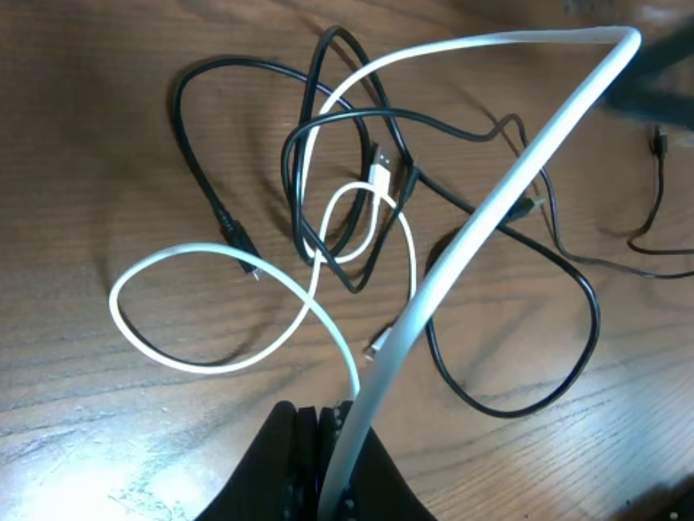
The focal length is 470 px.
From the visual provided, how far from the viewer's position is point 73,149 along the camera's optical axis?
0.194 m

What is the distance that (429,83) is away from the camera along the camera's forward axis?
30.4cm

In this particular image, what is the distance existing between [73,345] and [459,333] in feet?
0.721

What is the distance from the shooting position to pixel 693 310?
471 millimetres

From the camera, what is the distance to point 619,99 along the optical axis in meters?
0.163

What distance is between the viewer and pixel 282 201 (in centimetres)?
24.6

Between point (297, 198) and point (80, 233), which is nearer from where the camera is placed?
point (80, 233)

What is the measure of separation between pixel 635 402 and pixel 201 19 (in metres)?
0.435

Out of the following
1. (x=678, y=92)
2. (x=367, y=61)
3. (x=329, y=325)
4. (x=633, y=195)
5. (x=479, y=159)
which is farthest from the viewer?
(x=633, y=195)

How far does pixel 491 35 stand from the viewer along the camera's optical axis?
0.333 metres

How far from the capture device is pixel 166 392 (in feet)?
0.689

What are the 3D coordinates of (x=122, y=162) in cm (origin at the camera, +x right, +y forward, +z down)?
(-10.0, 20.4, -4.4)

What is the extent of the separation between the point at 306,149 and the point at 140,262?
0.337 feet

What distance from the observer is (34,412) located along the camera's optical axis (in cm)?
18.2

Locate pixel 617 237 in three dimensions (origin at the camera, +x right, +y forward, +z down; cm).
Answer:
(22.6, 40.9, -1.9)

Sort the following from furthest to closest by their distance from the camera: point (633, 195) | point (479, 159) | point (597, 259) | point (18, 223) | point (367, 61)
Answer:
point (633, 195) → point (597, 259) → point (479, 159) → point (367, 61) → point (18, 223)

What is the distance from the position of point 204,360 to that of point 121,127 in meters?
0.113

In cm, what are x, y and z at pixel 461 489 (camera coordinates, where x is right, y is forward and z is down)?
(7.2, 30.3, 14.5)

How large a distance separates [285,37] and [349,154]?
7.1 cm

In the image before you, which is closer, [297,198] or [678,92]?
[678,92]

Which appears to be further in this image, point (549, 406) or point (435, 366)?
point (549, 406)

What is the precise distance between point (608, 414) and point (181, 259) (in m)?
0.358

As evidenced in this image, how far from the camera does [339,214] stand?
0.865ft
